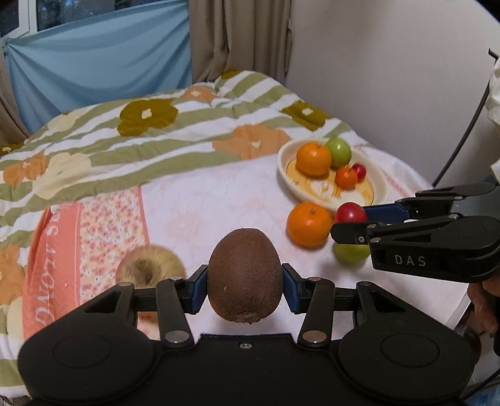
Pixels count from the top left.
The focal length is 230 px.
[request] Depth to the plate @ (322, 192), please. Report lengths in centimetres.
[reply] Roughly 36.2 cm
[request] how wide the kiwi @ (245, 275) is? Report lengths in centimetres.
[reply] Roughly 4.4 cm
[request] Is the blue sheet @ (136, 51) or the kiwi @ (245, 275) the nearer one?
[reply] The kiwi
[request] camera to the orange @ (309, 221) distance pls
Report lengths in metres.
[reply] Roughly 0.275 m
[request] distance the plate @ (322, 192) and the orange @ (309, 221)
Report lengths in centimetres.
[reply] Roughly 10.9 cm
